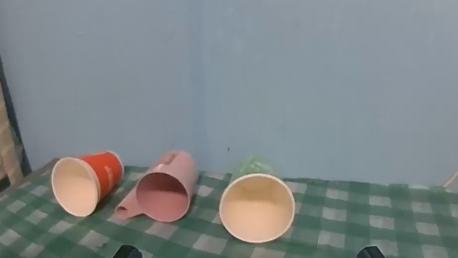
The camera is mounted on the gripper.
direction to move the pink plastic cup at pixel (161, 194) to reach the red paper cup at pixel (76, 196), left or right: left
For the green patterned paper cup at pixel (257, 205) to get to the red paper cup at pixel (76, 196), it must be dragged across the image to the left.
